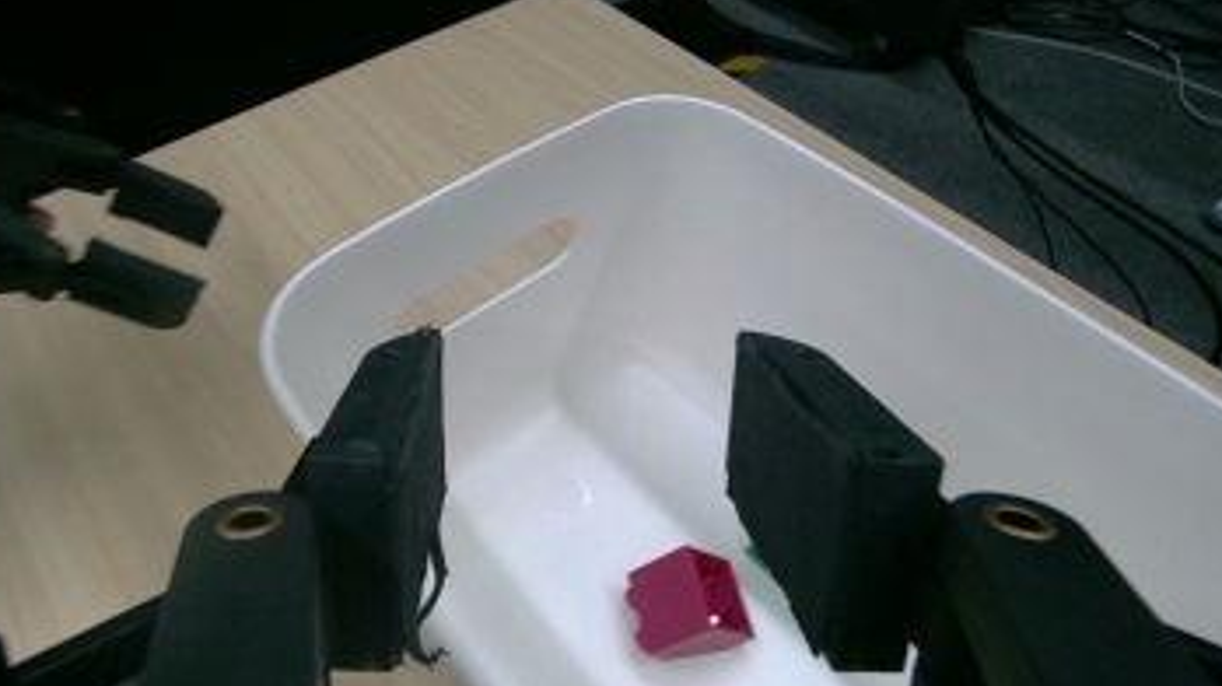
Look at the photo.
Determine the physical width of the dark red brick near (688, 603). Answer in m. 0.038 m
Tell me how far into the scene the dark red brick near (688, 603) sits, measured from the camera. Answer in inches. 10.8 in
